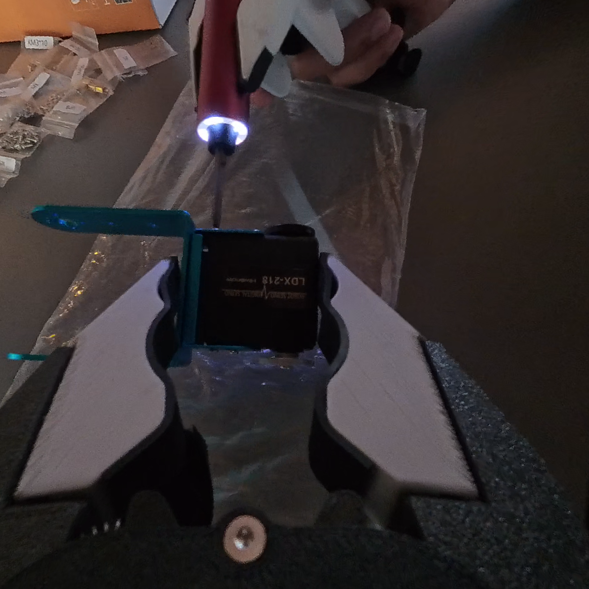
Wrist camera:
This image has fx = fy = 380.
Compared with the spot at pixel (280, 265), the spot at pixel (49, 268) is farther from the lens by 8 centimetres.
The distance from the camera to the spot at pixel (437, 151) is 23 centimetres.
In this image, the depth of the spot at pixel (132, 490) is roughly 6 centimetres.
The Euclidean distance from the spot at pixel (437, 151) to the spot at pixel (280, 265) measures 15 centimetres.
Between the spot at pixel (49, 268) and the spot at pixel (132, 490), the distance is 20 centimetres.
